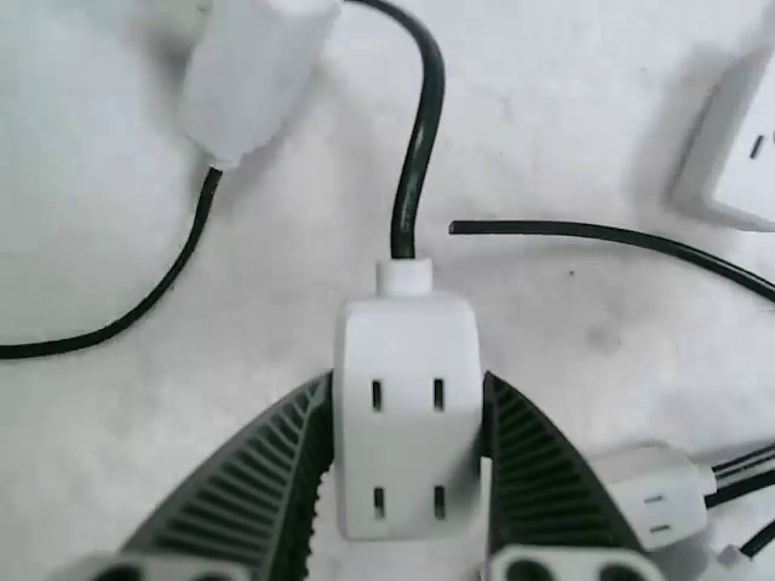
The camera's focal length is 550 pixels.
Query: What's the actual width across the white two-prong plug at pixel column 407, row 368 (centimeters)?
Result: 3.1 centimeters
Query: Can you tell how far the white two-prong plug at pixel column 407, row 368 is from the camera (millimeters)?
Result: 113 millimeters
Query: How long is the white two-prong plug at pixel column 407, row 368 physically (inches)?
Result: 2.3 inches
